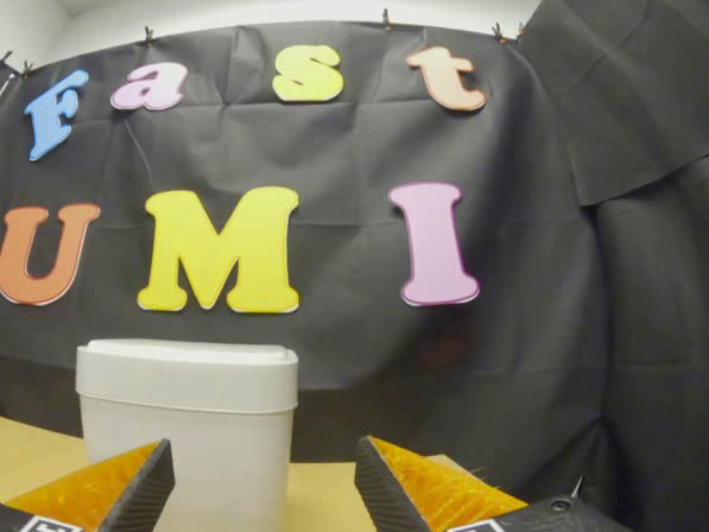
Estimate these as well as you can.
<question>How far does the camera sit from the surface at <226, 273> in centimetres? Digits only.</question>
<answer>77.9</answer>
<question>Okay, the surface at <133, 190> versus the surface at <328, 86>: which one's closer to the camera?</question>
<answer>surface at <133, 190></answer>
<question>distance from the surface at <454, 221> to the surface at <208, 191> in centimetres? Digits only.</question>
<answer>56.4</answer>
<question>Range to the surface at <454, 221> in centimetres? Digits only.</question>
<answer>81.5</answer>
<question>What distance separates the surface at <222, 215> from the surface at <328, 86> in centimetres? Digits only.</question>
<answer>50.9</answer>
